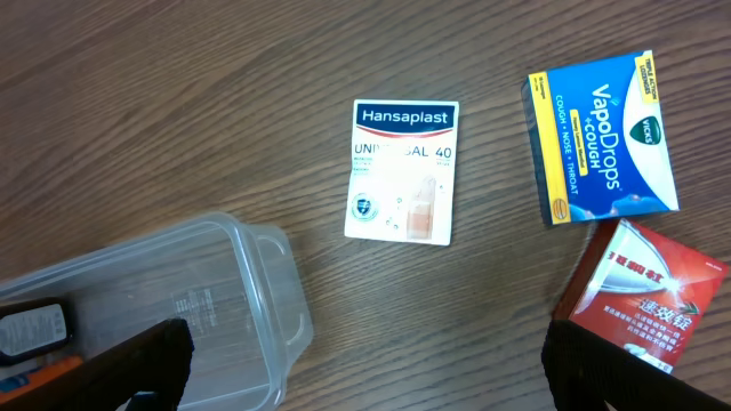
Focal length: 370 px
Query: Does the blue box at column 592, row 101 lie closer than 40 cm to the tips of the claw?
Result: yes
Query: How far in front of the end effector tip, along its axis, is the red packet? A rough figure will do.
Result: about 13 cm
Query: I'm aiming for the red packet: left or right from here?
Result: right
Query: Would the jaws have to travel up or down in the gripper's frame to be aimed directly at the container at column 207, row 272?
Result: down
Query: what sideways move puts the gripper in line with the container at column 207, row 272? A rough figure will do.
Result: left: 15 cm
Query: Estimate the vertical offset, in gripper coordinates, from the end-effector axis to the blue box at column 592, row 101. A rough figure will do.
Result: up: 3 cm
